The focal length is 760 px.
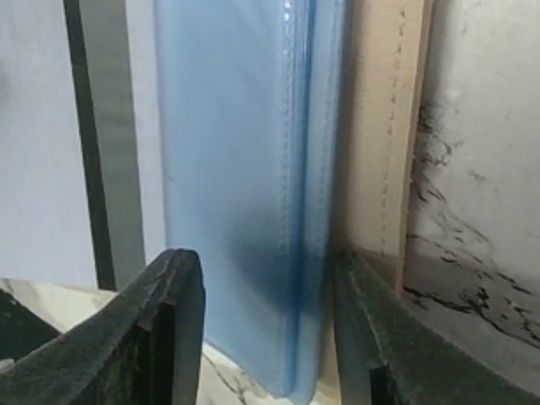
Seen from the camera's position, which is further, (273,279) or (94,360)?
(273,279)

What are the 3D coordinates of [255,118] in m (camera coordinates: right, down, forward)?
(-0.002, -0.015, 0.138)

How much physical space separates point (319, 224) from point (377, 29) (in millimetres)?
38

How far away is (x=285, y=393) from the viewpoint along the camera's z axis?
167mm

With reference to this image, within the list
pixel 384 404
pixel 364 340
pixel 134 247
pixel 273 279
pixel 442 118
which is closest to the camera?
pixel 384 404

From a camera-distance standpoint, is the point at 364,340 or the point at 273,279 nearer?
the point at 364,340

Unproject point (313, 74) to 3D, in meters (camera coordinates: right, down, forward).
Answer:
(0.007, -0.022, 0.128)

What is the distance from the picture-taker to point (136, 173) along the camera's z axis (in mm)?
166

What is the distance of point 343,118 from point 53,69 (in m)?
0.066

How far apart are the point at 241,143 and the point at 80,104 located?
0.136ft

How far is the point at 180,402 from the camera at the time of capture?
12.3 centimetres

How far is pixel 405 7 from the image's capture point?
119 millimetres

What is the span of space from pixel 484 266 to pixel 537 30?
4.4cm

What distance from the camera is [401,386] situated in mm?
81

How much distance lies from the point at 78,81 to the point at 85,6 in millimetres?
17

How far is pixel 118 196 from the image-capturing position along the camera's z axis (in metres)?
0.171

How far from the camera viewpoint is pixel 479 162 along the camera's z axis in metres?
0.127

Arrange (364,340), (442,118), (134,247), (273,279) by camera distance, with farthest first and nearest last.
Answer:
1. (134,247)
2. (273,279)
3. (442,118)
4. (364,340)

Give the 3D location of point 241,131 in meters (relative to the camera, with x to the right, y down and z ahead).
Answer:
(-0.005, -0.013, 0.142)

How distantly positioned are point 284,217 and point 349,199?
0.013m

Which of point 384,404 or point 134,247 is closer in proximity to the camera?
point 384,404

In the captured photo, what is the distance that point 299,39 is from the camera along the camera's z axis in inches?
4.92

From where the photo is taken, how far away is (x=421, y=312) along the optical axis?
148 millimetres
